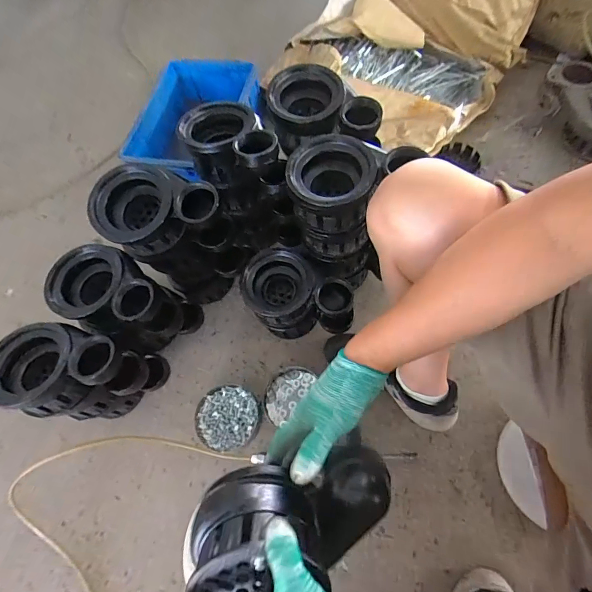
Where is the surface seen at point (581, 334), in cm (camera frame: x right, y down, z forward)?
(30.4, 4.0, 38.8)

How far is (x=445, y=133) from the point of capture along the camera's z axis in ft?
3.090

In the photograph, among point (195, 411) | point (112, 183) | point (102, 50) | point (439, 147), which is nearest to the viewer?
point (112, 183)

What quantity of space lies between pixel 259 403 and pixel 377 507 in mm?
431

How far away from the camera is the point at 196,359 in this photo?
0.871 metres

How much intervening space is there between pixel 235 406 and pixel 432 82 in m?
1.061

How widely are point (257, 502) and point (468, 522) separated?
0.497m

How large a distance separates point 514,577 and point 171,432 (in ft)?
2.253

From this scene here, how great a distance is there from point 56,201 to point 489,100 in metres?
1.299

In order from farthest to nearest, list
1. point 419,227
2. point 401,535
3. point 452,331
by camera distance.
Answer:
point 401,535, point 419,227, point 452,331

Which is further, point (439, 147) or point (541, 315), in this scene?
point (439, 147)

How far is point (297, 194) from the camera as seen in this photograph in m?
0.570

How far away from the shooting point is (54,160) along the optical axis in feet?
3.721

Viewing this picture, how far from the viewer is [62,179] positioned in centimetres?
112.2

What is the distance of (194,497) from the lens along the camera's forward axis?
0.763m

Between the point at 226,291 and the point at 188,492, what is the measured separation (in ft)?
1.407

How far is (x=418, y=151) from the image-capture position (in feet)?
1.869

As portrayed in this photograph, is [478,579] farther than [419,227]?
Yes

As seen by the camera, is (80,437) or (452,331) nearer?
(452,331)

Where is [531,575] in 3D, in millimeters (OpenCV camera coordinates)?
(396, 467, 638)

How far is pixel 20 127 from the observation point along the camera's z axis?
124.9cm

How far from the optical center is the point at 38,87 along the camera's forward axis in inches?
48.89

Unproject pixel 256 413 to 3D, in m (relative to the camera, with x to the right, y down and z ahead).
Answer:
(-0.081, 0.242, 0.786)
